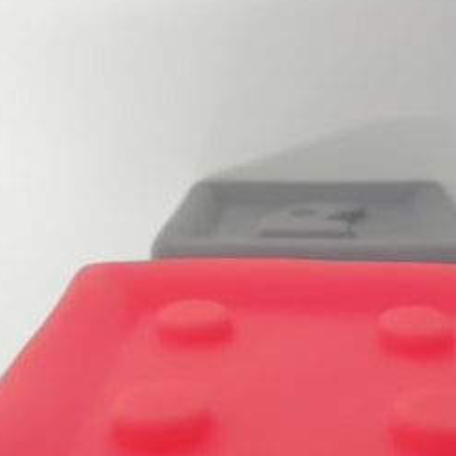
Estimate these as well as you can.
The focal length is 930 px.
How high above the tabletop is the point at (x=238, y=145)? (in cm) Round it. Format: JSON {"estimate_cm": 0}
